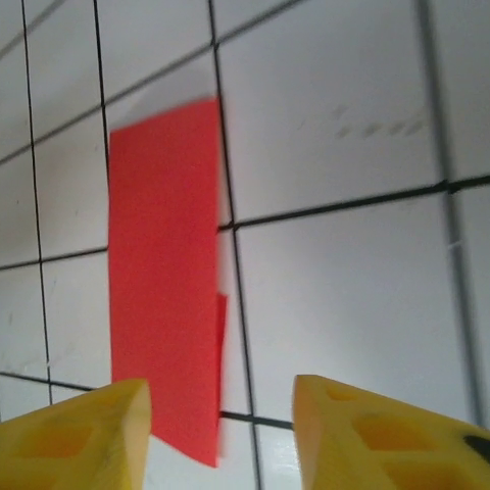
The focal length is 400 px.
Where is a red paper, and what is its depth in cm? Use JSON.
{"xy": [166, 336], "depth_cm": 24.4}
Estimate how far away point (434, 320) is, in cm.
15.4
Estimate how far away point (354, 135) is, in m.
0.172
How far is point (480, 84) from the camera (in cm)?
14.3
